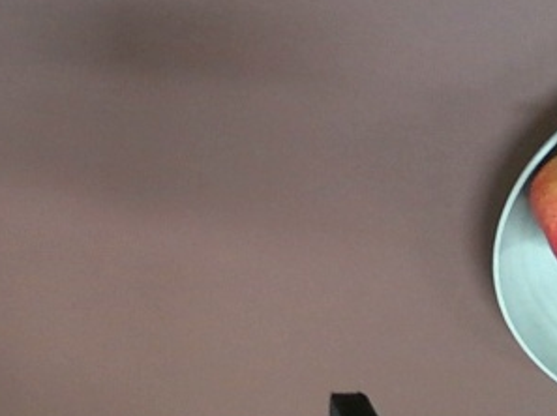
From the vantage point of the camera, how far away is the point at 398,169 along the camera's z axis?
0.417 meters

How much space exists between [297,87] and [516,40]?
11.1 centimetres

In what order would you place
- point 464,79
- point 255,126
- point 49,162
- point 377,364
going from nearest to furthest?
point 464,79
point 255,126
point 49,162
point 377,364

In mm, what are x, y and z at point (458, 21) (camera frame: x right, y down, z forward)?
(88, -93, 370)

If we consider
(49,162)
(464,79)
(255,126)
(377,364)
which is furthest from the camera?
(377,364)

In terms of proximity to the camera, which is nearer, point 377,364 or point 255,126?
point 255,126

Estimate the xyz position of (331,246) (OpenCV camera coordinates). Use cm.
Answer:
(3.0, 2.2, 45.0)

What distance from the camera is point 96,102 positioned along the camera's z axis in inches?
16.51

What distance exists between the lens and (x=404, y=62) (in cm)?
38.4

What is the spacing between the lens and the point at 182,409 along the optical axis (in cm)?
54.1

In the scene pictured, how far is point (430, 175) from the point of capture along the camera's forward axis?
0.416 m

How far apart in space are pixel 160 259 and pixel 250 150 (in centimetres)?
10.3

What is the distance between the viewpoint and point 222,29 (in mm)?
387

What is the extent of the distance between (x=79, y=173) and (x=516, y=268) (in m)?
0.261

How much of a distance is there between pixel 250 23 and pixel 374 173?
0.360 feet

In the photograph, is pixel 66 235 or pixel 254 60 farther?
pixel 66 235

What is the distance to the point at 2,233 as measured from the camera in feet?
1.580

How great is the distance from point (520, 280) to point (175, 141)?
8.21 inches

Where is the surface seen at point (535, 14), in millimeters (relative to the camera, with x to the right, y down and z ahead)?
(122, -94, 364)

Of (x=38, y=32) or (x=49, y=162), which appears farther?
(x=49, y=162)

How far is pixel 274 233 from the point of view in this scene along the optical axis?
0.451 metres

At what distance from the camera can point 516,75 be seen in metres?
0.381

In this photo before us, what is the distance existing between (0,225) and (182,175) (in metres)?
0.141
